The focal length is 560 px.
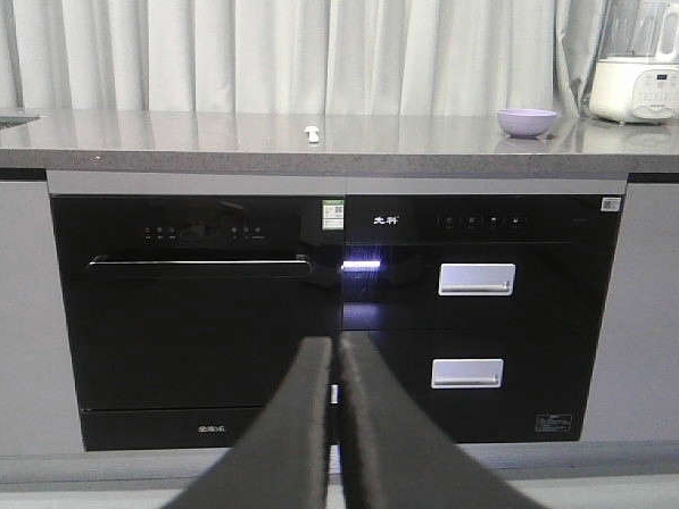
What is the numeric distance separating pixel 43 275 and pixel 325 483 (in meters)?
1.223

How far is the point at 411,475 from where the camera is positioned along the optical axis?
2.77 inches

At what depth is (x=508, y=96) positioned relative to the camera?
1.725m

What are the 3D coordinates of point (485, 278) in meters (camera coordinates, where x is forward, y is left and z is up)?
(1.233, -0.314, -0.053)

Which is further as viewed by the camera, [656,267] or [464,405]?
[464,405]

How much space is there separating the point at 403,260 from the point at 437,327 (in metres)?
0.183

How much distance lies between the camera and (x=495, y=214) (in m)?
1.182

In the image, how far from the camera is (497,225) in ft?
3.909

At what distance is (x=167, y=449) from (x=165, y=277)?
1.444 ft

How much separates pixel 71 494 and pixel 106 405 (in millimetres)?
257

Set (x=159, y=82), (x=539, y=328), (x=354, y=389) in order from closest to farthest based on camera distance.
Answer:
(x=354, y=389) → (x=539, y=328) → (x=159, y=82)

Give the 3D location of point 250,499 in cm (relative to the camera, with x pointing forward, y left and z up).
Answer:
(6.4, 1.0, -2.7)

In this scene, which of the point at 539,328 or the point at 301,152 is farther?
the point at 539,328

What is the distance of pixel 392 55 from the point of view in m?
1.648

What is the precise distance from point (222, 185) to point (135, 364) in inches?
17.51

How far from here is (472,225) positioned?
118.8cm

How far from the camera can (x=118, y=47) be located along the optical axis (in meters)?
1.602

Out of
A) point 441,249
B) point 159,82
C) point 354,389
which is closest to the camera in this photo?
point 354,389

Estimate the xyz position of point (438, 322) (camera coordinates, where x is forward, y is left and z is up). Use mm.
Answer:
(1265, -219, -150)

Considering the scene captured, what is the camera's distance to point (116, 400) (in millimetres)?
1266

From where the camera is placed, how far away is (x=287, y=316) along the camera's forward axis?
48.40 inches

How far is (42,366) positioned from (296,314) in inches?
21.75

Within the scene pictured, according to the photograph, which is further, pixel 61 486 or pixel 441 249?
pixel 61 486
